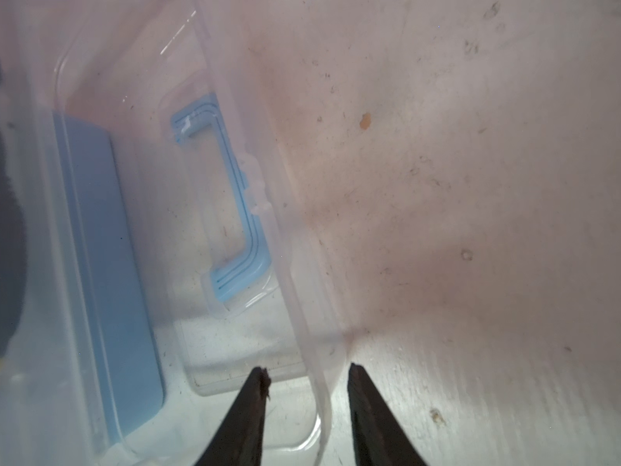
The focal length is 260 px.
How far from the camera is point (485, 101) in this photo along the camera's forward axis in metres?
0.113

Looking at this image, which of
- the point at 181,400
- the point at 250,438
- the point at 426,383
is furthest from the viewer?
the point at 181,400

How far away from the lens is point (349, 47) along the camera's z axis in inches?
5.43

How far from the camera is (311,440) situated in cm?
14.7

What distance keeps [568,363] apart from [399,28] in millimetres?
151

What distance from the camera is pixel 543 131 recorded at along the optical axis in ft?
0.344

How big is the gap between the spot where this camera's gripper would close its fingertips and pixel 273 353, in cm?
6.7

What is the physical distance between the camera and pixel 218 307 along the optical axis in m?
0.171

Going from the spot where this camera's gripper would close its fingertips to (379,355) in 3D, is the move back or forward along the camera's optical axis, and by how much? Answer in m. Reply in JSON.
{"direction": "forward", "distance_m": 0.037}

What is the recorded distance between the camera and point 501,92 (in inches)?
4.36

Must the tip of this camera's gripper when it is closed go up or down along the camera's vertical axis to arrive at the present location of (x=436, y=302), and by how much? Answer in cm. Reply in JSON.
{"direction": "up", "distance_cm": 2.1}

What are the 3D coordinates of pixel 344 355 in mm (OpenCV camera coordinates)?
(18, 61, 139)

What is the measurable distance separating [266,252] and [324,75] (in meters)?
0.100

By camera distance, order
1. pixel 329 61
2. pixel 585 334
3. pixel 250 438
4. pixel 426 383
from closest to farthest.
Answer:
pixel 250 438 → pixel 585 334 → pixel 426 383 → pixel 329 61

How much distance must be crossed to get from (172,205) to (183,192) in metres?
0.014

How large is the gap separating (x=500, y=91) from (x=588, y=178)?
4.5 cm

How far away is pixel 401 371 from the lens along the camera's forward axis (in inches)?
4.99

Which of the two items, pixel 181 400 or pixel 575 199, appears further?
pixel 181 400

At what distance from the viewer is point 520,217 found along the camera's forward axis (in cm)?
10.8

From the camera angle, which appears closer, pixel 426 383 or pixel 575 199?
pixel 575 199

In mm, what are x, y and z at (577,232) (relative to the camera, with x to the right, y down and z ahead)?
(99, 0, 100)

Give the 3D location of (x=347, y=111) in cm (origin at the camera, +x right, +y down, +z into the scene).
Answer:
(1.9, -6.0, 13.8)

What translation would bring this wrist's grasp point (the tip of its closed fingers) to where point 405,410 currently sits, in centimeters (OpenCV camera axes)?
(4.9, 2.9, 3.2)

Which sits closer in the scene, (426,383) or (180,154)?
(426,383)

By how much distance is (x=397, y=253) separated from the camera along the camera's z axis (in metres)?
0.127

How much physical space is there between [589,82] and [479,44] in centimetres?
4.1

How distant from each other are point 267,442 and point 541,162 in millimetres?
194
